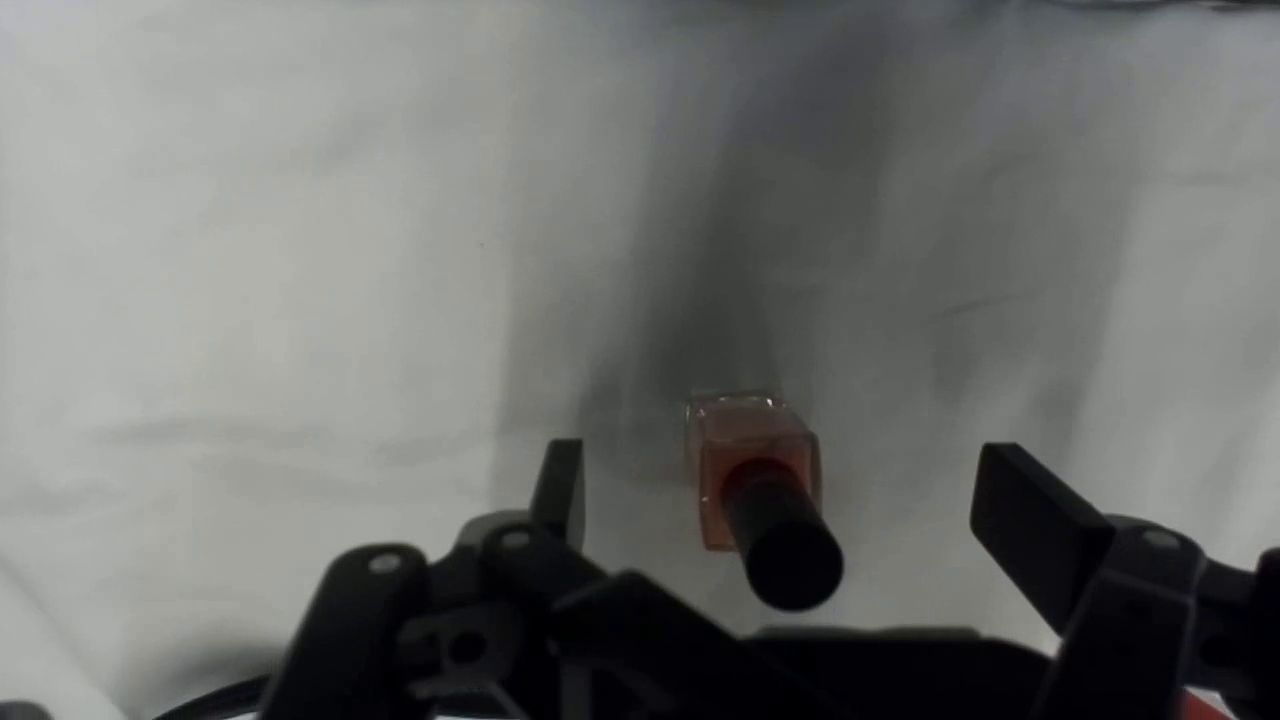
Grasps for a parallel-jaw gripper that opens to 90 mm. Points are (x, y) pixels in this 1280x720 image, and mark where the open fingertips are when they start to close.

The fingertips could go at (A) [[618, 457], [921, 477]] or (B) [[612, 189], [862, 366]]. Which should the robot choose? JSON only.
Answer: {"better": "A", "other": "misses"}

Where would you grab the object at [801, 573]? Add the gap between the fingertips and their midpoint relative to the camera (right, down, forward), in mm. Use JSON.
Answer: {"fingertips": [[679, 541], [849, 463]], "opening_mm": 40, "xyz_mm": [26, 30, 157]}

